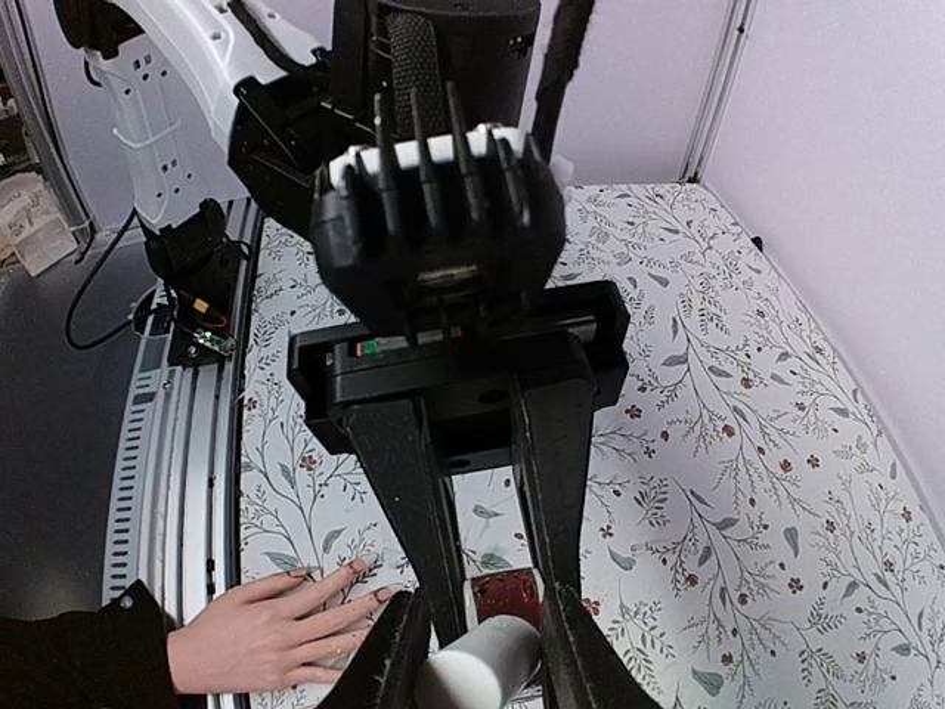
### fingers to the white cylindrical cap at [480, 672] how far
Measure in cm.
2.5

